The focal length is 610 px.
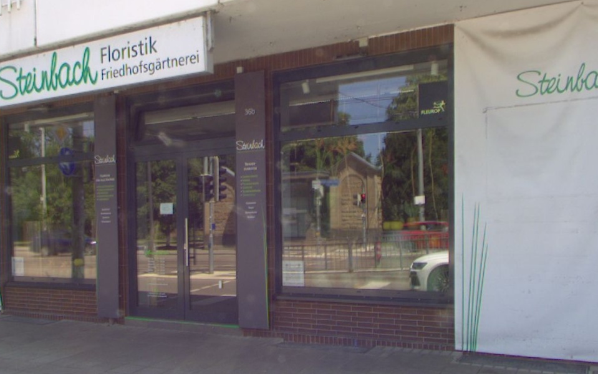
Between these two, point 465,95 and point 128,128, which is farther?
point 128,128

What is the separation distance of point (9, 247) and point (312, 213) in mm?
5075

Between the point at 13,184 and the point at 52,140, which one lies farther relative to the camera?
the point at 52,140

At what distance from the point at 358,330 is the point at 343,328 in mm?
180

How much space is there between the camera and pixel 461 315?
6391 mm

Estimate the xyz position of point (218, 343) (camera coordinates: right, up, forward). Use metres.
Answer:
(-0.96, -1.77, 7.04)

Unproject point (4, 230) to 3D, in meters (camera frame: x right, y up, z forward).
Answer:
(-4.74, -0.67, 9.38)

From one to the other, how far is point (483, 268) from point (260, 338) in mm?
2659

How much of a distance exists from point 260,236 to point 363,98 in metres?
2.51

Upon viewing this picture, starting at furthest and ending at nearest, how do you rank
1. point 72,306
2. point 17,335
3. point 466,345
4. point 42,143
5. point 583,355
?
point 42,143
point 72,306
point 17,335
point 466,345
point 583,355

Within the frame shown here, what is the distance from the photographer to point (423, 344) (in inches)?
258

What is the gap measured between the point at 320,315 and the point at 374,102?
11.4ft

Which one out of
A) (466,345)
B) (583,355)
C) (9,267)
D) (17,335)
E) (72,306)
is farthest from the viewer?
(9,267)

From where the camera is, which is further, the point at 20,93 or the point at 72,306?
the point at 72,306

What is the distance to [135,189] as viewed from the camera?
837 centimetres

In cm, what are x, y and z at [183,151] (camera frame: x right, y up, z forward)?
(-153, 44, 800)

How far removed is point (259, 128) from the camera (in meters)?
7.34

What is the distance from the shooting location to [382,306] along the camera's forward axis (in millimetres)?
6789

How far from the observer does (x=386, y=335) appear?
6.76 meters

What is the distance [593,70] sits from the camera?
6.08m

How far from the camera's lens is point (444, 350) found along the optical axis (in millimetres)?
6427

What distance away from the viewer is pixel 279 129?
24.7 ft

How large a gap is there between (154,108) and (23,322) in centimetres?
355
